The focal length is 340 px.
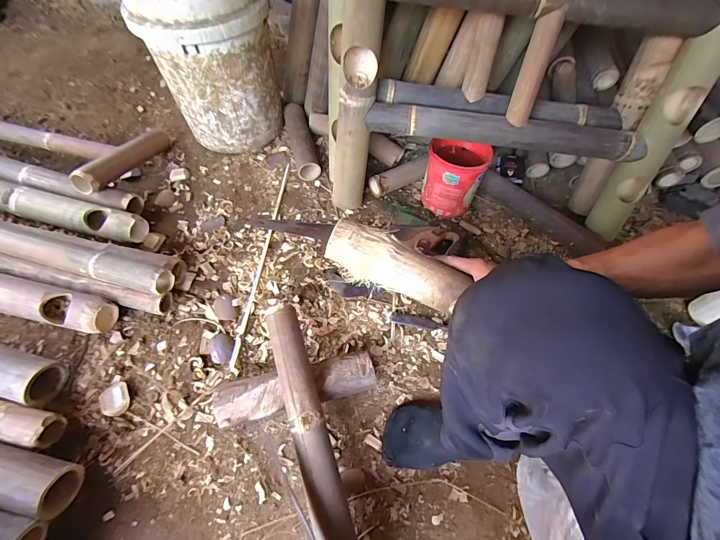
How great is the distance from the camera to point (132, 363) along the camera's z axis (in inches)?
25.14

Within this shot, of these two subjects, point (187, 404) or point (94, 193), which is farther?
point (94, 193)

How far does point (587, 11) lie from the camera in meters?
0.588

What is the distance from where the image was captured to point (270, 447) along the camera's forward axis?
1.871 ft

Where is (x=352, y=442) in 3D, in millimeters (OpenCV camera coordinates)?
(-14, 299, 584)

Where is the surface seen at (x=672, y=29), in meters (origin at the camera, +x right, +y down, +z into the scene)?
(0.559, -0.431, 0.604)

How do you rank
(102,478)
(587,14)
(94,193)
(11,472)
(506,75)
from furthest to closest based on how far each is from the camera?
(506,75) > (94,193) > (587,14) > (102,478) > (11,472)

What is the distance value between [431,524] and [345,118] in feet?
2.466

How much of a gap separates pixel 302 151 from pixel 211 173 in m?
0.255

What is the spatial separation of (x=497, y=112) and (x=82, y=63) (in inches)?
52.61

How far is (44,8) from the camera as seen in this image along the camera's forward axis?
1.248 metres

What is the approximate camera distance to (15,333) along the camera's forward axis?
2.115 ft

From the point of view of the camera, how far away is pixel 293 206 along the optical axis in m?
0.850

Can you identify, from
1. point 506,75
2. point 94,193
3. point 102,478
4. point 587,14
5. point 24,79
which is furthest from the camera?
point 24,79

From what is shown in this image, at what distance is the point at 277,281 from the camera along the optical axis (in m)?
0.738

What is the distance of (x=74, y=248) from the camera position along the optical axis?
25.44 inches

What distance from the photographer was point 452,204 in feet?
2.693

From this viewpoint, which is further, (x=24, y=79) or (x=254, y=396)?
(x=24, y=79)

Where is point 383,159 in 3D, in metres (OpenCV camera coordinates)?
(0.063, -0.297, 0.910)

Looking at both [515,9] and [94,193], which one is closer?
[515,9]

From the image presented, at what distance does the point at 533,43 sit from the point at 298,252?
2.017ft

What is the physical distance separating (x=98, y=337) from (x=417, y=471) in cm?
64.2

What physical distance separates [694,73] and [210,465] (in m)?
1.111
